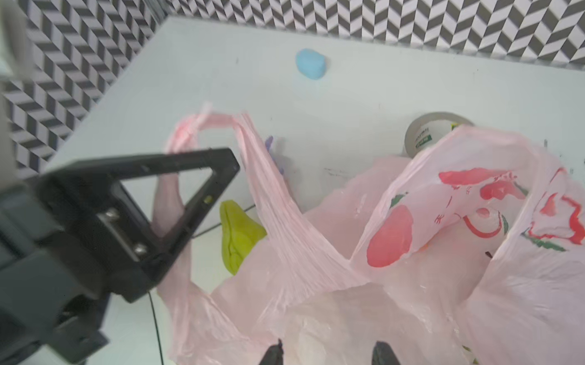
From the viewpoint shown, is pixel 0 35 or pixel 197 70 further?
pixel 197 70

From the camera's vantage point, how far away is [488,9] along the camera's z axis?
1.460ft

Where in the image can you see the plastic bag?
(542, 308)

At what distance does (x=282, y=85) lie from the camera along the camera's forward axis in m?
0.525

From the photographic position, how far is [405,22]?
508mm

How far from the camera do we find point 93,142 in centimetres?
55.4

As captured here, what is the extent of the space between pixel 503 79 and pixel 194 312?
529 millimetres

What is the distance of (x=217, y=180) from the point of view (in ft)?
0.560

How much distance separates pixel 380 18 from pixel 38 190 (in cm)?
55.9

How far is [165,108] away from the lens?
557 mm

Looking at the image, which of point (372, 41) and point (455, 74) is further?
point (372, 41)

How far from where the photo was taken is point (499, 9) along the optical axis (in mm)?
438

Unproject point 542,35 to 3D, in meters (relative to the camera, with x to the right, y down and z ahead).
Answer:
(0.411, -0.227, 0.441)

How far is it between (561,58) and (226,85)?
0.586 m

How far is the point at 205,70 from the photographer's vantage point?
0.590m

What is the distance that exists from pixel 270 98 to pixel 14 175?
1.357 ft

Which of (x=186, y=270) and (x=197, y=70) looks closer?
(x=186, y=270)

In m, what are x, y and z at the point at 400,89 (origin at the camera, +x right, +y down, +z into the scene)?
(0.184, -0.146, 0.465)
